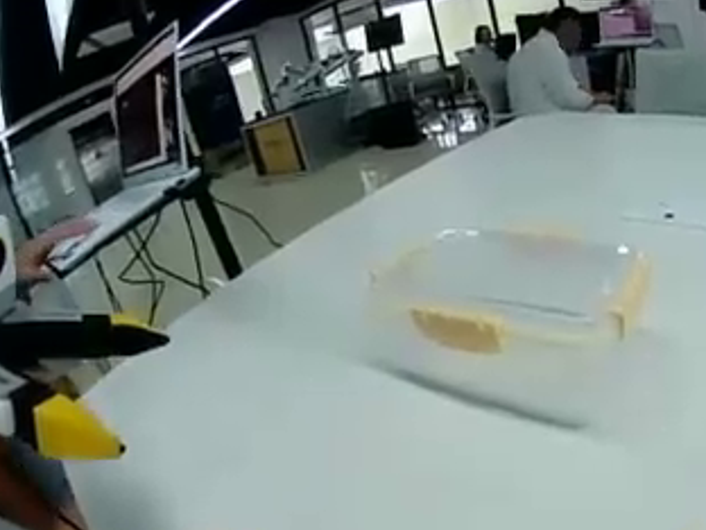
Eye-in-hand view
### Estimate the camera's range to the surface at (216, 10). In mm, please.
Roughly 5055 mm

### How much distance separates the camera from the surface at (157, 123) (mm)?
Roughly 730 mm

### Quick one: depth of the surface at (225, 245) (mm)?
Roughly 920 mm

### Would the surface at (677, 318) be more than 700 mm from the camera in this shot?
No

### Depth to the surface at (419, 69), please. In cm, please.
Roughly 489.4 cm

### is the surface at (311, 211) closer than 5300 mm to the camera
Yes

